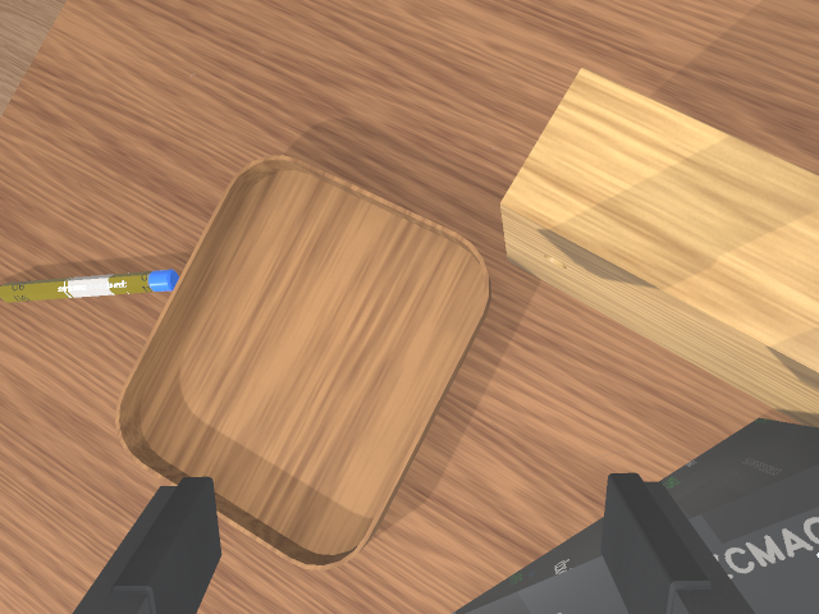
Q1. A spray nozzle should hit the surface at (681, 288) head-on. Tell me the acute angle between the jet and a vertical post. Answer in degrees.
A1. Roughly 0 deg.

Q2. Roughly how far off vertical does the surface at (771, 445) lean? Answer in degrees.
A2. Roughly 0 deg.

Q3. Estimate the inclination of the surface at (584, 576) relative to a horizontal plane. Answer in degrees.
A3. Roughly 27 deg.

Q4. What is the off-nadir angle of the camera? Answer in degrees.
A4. Roughly 13 deg.

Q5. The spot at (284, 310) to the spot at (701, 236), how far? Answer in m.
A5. Roughly 0.169 m.

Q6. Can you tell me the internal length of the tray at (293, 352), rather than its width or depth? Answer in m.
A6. Roughly 0.141 m.

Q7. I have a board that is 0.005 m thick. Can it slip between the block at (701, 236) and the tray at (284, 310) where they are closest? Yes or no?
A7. Yes.

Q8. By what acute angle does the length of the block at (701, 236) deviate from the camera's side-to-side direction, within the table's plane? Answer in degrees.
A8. Roughly 32 deg.

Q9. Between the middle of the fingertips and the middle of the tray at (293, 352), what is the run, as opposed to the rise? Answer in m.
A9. Roughly 0.077 m.

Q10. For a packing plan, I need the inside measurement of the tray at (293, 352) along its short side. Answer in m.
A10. Roughly 0.119 m.

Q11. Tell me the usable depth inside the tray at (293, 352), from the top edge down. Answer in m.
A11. Roughly 0.014 m.

